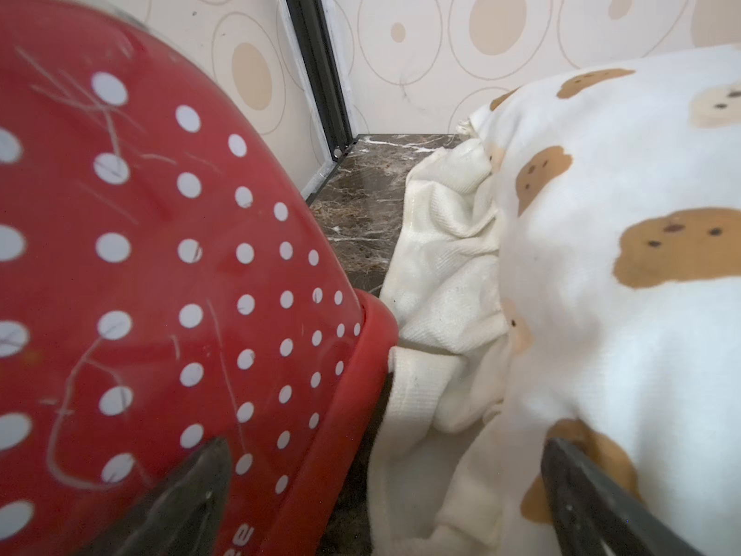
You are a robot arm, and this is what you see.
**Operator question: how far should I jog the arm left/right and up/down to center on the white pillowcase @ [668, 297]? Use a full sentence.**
Before approaching the white pillowcase @ [668, 297], the arm must first move 0.086 m right and 0.040 m up.

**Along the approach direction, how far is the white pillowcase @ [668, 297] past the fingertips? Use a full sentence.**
Moving straight along its axis, the tool tip reaches the level of the white pillowcase @ [668, 297] after 0.020 m.

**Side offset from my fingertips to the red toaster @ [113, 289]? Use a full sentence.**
Measured sideways from the fingers, the position of the red toaster @ [113, 289] is 0.064 m left.

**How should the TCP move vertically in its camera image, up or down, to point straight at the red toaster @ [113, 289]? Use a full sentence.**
As shown by the wrist cam, the gripper reaches the red toaster @ [113, 289] in aim by moving up.

